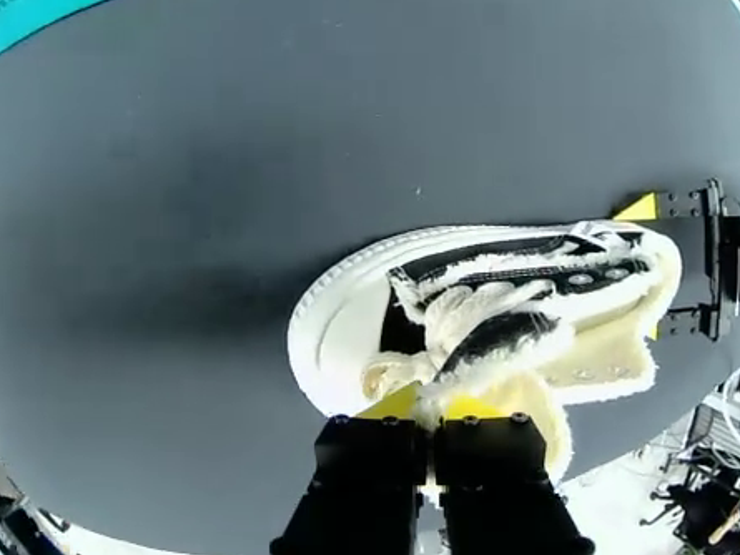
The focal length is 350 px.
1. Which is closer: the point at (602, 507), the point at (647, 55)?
point at (647, 55)
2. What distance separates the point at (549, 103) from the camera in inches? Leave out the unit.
7.8
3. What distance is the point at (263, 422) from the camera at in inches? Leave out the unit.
8.2
